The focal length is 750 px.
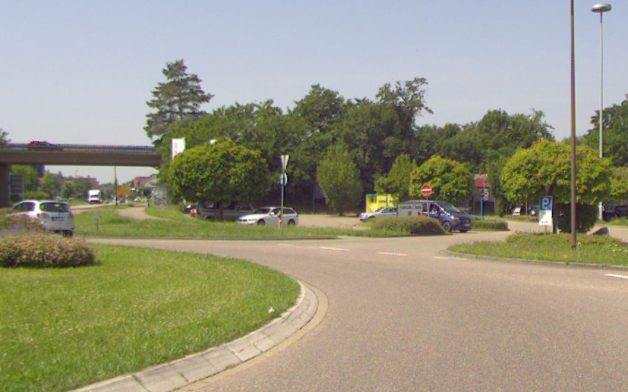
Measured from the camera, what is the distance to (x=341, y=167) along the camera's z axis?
74277 mm

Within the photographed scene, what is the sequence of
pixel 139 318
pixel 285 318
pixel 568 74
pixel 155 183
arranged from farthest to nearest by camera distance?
pixel 155 183
pixel 568 74
pixel 285 318
pixel 139 318

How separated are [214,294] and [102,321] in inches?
93.6

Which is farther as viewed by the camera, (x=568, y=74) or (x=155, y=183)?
(x=155, y=183)

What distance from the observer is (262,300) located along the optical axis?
32.1 feet

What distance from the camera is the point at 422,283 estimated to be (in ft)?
42.9

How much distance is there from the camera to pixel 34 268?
12312mm

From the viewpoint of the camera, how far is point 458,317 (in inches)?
364

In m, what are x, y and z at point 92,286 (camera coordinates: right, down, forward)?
(-3.06, 1.21, 10.71)

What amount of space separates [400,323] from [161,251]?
1118 centimetres

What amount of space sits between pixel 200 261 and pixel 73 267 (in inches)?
131

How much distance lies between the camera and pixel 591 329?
8292 millimetres

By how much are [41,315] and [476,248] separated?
53.5 ft

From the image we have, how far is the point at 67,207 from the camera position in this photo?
104 feet

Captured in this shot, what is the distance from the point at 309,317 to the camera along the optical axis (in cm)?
950

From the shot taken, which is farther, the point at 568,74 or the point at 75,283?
the point at 568,74

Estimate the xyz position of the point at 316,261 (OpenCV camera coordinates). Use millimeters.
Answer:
(84, 1532, 18044)

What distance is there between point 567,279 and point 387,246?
37.8 feet

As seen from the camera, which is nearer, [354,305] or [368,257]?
[354,305]

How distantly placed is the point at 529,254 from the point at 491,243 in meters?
2.03

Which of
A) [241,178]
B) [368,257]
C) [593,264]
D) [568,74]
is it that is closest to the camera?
[593,264]

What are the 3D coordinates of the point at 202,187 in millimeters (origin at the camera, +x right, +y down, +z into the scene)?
(-6961, -530, 48201)

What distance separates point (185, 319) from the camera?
8.33 metres
